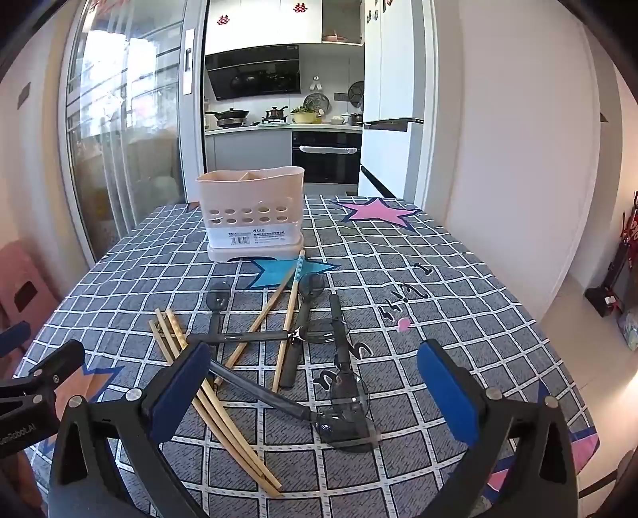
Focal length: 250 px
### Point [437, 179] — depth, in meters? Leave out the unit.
0.535

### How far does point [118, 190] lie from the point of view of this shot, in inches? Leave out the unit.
24.2

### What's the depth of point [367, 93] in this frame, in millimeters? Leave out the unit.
1102

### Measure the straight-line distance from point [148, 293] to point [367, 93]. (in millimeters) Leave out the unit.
1436

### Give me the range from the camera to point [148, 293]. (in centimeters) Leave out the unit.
29.2

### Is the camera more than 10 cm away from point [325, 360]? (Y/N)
Y

